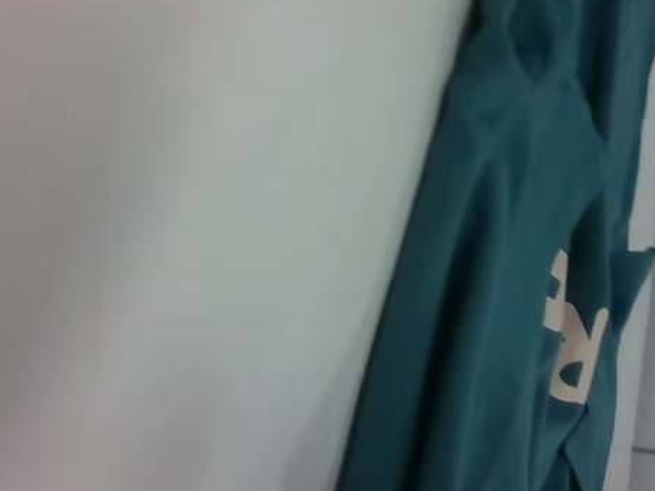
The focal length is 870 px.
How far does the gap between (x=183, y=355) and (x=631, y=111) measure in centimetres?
61.3

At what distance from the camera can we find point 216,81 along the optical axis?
15.8 cm

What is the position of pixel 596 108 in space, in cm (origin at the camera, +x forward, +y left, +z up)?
(46.1, -14.2, 7.2)

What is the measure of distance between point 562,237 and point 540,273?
0.023 metres

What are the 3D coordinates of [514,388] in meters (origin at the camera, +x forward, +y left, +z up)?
(0.323, -0.070, -0.053)

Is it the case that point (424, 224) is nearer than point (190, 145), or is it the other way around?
point (190, 145)

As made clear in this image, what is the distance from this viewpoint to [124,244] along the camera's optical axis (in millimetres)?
139

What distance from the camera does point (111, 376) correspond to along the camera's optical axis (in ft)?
0.453

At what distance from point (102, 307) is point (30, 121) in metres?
0.031

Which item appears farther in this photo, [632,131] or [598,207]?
[632,131]

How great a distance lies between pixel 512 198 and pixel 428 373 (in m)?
0.095

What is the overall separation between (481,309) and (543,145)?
0.098 m

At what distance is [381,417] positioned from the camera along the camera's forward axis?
228 millimetres

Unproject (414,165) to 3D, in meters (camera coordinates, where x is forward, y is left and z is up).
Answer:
(0.254, -0.025, 0.023)

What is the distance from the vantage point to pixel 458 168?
0.262 metres

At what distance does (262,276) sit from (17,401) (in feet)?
0.212

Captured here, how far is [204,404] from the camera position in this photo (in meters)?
0.162

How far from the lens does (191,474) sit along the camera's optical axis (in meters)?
0.160

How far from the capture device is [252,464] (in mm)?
179

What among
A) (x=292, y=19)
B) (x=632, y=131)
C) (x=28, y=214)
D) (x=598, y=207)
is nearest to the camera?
(x=28, y=214)

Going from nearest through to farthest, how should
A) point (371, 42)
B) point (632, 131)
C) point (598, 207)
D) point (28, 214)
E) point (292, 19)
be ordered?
1. point (28, 214)
2. point (292, 19)
3. point (371, 42)
4. point (598, 207)
5. point (632, 131)

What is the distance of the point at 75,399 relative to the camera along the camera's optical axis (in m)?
0.132

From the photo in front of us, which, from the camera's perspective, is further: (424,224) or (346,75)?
(424,224)
